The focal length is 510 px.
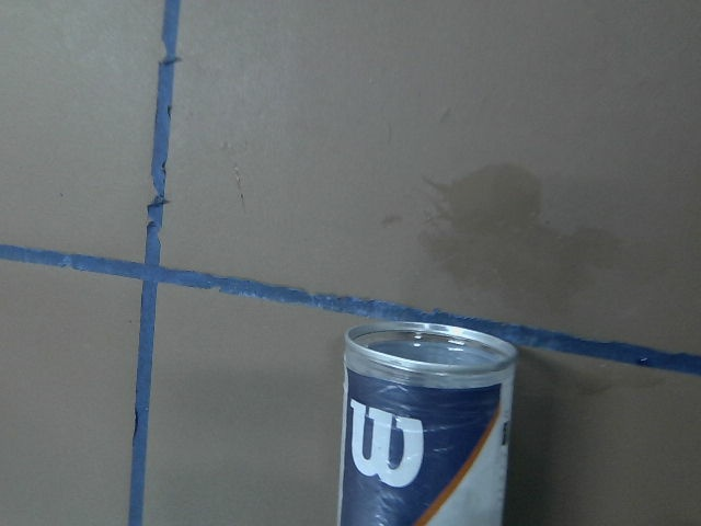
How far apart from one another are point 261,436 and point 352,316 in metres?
0.092

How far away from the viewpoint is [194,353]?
12.06 inches

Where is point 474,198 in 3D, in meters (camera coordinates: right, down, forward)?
(0.063, -0.034, 0.260)

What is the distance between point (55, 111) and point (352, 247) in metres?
0.209

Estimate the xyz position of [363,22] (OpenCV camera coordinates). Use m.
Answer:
(0.006, -0.128, 0.268)

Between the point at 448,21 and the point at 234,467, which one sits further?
the point at 234,467

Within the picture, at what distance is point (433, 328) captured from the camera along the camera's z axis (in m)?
0.263

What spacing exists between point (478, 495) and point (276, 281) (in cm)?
15.1

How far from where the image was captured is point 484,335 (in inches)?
10.02

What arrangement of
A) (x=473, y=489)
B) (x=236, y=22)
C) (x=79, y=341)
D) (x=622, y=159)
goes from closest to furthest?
(x=473, y=489)
(x=622, y=159)
(x=236, y=22)
(x=79, y=341)

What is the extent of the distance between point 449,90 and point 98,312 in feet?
0.816

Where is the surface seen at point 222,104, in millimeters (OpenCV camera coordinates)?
(-73, -92, 290)

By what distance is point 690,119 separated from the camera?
0.235 m

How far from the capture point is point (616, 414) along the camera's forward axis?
25.0 cm

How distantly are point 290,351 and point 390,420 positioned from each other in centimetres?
10.0

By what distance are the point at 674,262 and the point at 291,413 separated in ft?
0.698

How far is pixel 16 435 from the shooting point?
1.131 ft

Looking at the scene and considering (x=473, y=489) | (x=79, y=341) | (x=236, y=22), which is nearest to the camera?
(x=473, y=489)

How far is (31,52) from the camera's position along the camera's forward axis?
0.320m

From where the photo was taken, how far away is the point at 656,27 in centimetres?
23.6

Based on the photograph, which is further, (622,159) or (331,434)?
(331,434)

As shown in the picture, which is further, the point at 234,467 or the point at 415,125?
the point at 234,467

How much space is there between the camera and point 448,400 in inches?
7.85
